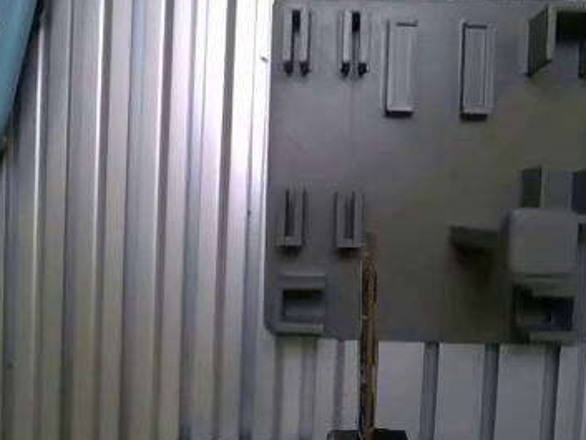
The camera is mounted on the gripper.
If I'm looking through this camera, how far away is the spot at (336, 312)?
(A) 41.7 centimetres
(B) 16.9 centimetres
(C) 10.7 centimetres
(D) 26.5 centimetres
A
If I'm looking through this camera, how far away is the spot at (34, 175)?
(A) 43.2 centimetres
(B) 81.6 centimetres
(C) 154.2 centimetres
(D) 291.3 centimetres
A
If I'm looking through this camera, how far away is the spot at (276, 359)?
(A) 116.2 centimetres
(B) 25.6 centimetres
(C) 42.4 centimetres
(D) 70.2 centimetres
C
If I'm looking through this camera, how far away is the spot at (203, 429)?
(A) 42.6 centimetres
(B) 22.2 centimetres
A
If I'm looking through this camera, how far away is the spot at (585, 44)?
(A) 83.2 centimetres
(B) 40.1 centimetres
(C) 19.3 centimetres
B
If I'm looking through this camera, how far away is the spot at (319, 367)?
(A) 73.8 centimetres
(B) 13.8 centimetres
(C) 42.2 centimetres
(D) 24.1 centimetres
C
